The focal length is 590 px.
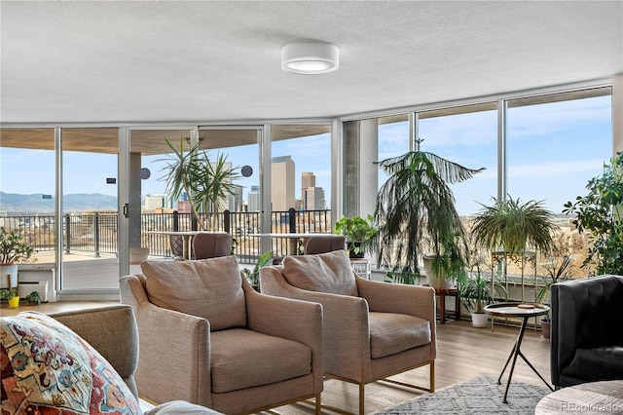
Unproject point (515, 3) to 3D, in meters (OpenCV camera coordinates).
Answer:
(1.18, -1.18, 3.43)

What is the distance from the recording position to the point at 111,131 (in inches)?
315

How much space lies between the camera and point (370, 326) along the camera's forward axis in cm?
343

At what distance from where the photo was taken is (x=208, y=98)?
6.30 m

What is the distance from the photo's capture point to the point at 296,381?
301 centimetres

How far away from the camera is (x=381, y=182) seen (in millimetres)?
7387

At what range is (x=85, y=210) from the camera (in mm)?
8039

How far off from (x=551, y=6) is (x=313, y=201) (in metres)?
4.66

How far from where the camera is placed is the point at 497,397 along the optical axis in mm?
3617

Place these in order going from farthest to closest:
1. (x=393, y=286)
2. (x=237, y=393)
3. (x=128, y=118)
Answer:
(x=128, y=118) > (x=393, y=286) > (x=237, y=393)

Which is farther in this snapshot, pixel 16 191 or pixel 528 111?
pixel 16 191

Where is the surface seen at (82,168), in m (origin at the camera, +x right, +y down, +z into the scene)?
(-3.11, -0.54, 8.02)

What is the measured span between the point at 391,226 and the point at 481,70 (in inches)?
74.8

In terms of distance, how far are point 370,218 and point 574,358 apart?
3618mm

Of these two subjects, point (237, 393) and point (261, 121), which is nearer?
point (237, 393)

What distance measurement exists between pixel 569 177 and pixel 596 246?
1.05 meters

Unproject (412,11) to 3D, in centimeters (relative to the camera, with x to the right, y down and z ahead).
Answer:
(60, -118, 354)

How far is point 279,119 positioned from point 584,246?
157 inches

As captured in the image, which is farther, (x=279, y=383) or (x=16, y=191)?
(x=16, y=191)

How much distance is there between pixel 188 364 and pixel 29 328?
4.33ft

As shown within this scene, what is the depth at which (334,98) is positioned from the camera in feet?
21.0

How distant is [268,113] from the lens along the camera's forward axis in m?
7.26

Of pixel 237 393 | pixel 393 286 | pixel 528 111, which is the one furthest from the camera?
pixel 528 111
